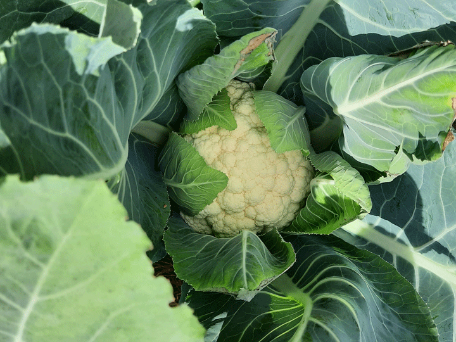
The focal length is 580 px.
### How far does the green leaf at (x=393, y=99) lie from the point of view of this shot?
About 51.3 cm.

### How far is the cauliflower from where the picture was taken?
About 63.9 cm.

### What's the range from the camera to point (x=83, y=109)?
About 42.9 cm.

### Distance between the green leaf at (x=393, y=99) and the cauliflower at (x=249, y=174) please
About 18.8 cm.

